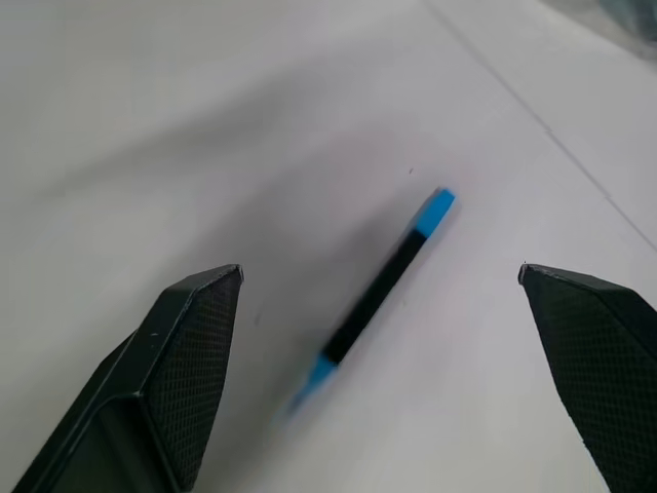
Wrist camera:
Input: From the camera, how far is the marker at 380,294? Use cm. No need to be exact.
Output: 20 cm.
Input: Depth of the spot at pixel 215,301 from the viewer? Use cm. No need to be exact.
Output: 8 cm.
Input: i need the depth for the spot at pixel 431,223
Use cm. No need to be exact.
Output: 23 cm.
